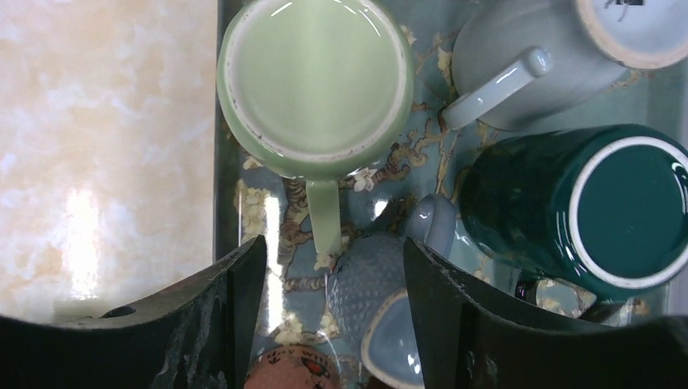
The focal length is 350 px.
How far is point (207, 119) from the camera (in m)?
0.224
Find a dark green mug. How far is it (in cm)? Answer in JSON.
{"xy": [584, 211], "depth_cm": 15.4}
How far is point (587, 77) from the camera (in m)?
0.168
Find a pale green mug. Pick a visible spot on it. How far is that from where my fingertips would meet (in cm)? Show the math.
Where the fingertips would meet: at (334, 245), depth ≈ 14.9 cm
Pale green mug: at (312, 77), depth ≈ 14.1 cm
Ahead = object depth − fingertip depth = 14.1 − 14.9 = -0.8 cm
Right of the fingertips ≈ -0.9 cm
Down from the fingertips ≈ -6.9 cm
Total distance = √(ahead² + right² + down²) = √((-0.8)² + (-0.9)² + (-6.9)²) = 7.0 cm
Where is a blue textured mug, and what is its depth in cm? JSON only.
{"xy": [373, 292], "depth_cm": 16.1}
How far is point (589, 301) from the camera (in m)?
0.254
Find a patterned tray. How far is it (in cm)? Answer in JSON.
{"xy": [268, 203], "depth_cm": 22.5}
